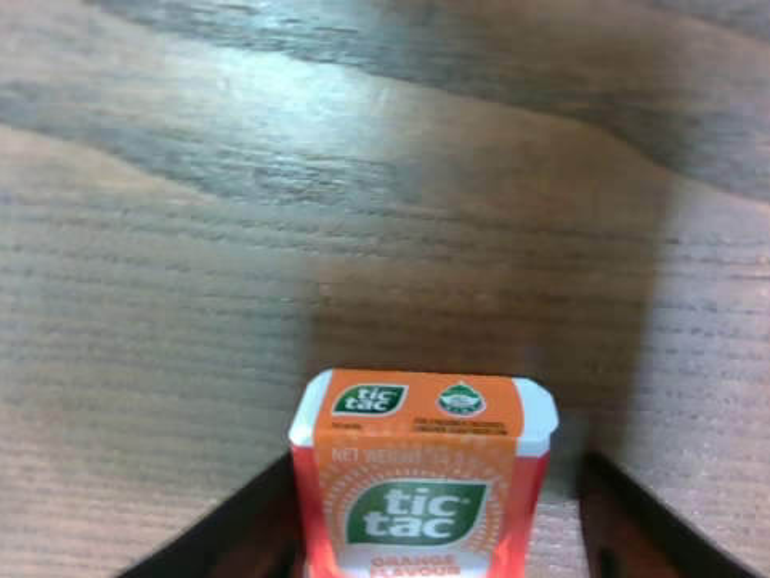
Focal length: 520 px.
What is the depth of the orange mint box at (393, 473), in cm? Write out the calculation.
Physical size ≈ 3.6 cm
Opposite edges: (295, 473), (543, 473)
Apparent size = 543 - 295 = 248 px
Depth = focal length × physical size / apparent size = 520 × 3.6 / 248 = 7.5 cm
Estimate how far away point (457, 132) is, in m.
0.069
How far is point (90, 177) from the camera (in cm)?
7.3
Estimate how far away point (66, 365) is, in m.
0.087
